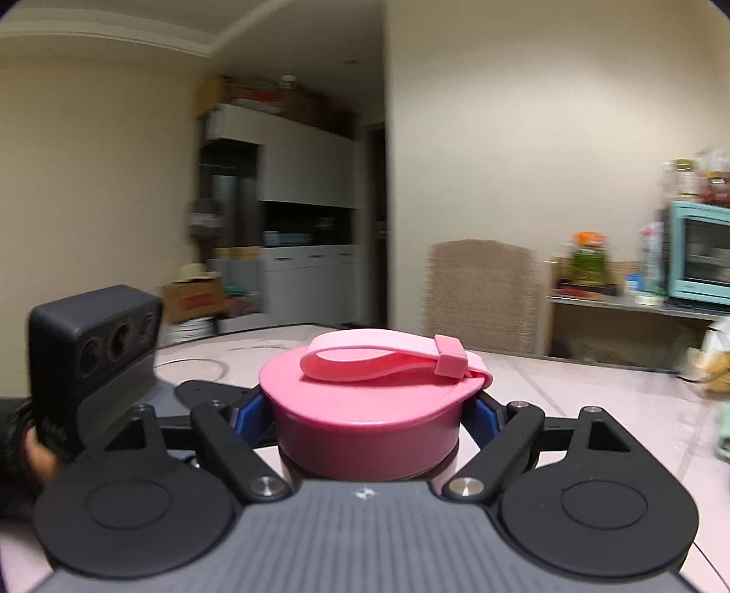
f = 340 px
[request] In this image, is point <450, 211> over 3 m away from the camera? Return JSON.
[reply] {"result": false}
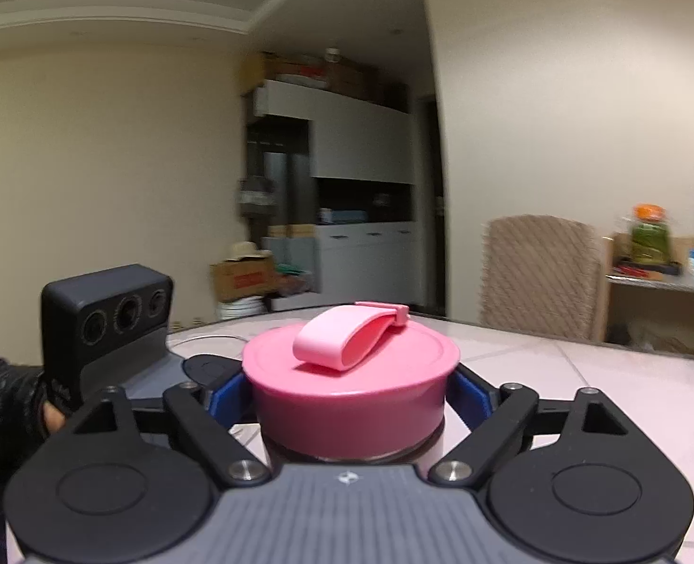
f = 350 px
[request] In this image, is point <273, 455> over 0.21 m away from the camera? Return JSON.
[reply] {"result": false}
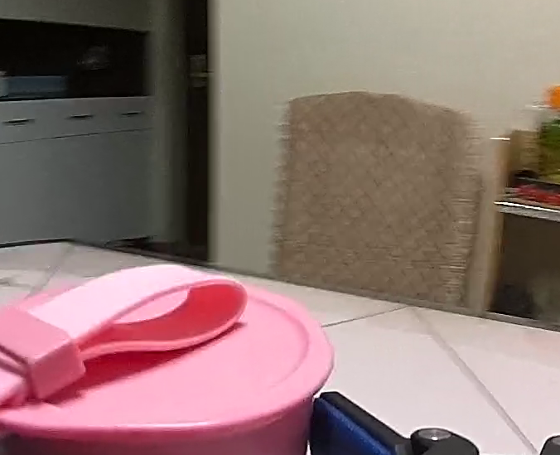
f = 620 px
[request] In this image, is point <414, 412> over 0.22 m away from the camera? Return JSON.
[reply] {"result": true}
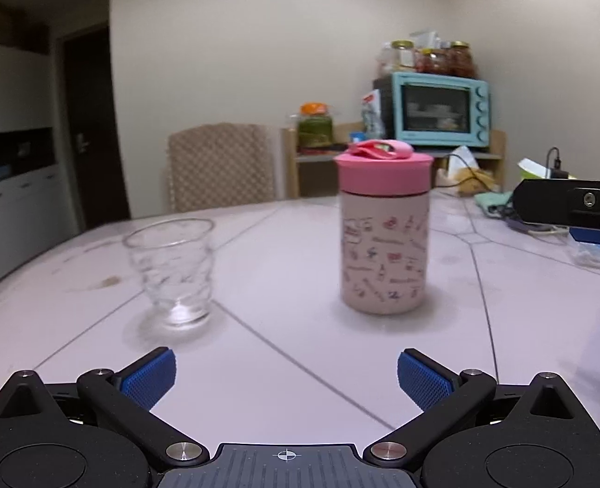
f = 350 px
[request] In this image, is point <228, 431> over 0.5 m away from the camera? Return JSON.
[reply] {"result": false}
